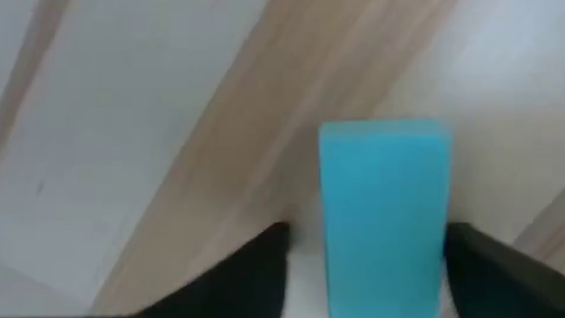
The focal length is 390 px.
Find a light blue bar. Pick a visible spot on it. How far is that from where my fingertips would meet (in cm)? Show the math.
Where the fingertips would meet: at (366, 239), depth ≈ 10.9 cm
Light blue bar: at (385, 232), depth ≈ 8.5 cm
Forward = object depth - fingertip depth = 8.5 - 10.9 = -2.4 cm
Right of the fingertips ≈ 0.2 cm
Down from the fingertips ≈ -0.5 cm
Total distance = √(forward² + right² + down²) = √((-2.4)² + 0.2² + (-0.5)²) = 2.5 cm
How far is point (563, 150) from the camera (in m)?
0.087
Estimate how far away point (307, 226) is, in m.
0.092
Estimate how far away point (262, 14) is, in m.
0.077
